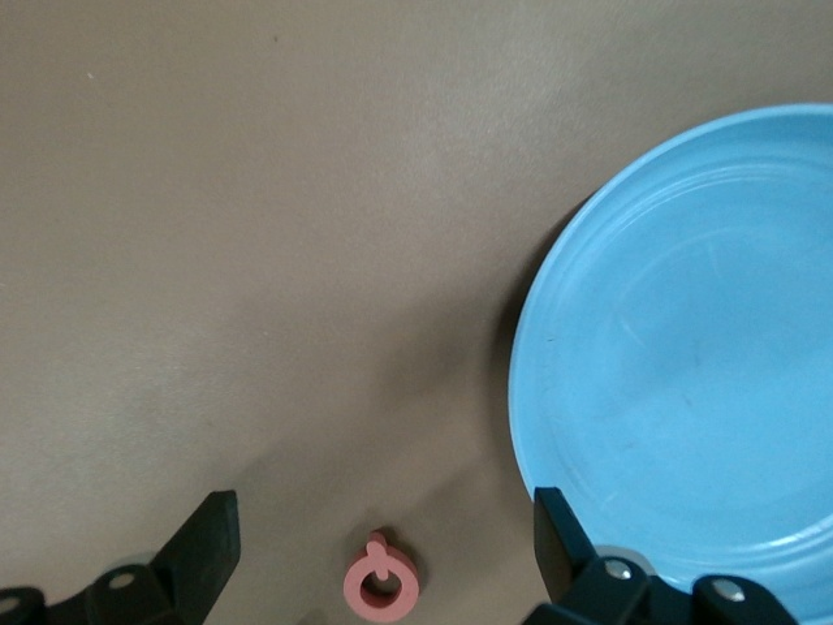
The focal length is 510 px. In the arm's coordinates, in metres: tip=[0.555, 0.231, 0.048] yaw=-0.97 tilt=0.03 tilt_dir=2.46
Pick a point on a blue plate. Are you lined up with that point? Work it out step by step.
Blue plate: at (691, 350)
Going straight down, the gripper lands at: (396, 439)
Offset right in the picture ≈ 0.122 m
Offset up in the picture ≈ 0.038 m
Picture right, in the arm's axes = (cos(yaw), sin(yaw)) = (cos(-0.97), sin(-0.97)) = (0.565, -0.825)
Picture up, in the arm's axes = (-sin(yaw), cos(yaw)) = (0.825, 0.565)
Move = offset right * picture right + offset up * picture up = 0.122 * (0.565, -0.825) + 0.038 * (0.825, 0.565) = (0.100, -0.079) m
New position = tip + move = (0.555, 0.231) + (0.100, -0.079) = (0.655, 0.152) m
Length of the move = sqrt(0.100^2 + (-0.079)^2) = 0.127 m
Lined up (within 0.02 m)? 0.127 >= 0.02, so no
